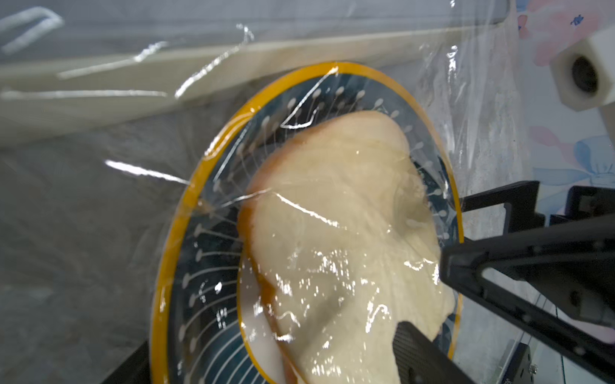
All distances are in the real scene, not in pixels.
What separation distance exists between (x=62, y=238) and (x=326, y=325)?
0.101m

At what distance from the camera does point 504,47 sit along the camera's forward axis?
38.6 centimetres

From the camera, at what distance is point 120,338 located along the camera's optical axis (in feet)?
0.310

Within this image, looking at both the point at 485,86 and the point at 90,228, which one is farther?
the point at 485,86

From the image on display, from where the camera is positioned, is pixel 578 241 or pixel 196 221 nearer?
pixel 196 221

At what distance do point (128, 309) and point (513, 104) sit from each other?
523mm

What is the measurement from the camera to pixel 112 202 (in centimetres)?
9.3

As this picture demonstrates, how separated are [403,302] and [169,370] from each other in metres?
0.104

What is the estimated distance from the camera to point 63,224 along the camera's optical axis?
84 millimetres

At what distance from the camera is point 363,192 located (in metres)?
0.113

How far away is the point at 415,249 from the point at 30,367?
16.2 centimetres

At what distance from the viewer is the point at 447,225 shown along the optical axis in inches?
7.46

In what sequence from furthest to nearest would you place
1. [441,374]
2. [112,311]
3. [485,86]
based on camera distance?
1. [485,86]
2. [112,311]
3. [441,374]

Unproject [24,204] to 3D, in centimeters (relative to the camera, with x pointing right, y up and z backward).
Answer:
(-9.4, -0.4, -7.7)

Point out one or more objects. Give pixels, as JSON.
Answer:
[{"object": "cream box", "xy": [89, 87]}]

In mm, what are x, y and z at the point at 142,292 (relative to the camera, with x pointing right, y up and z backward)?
(-67, -38, -100)

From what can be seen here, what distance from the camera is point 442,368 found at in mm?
73

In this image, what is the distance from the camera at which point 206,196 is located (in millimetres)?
79
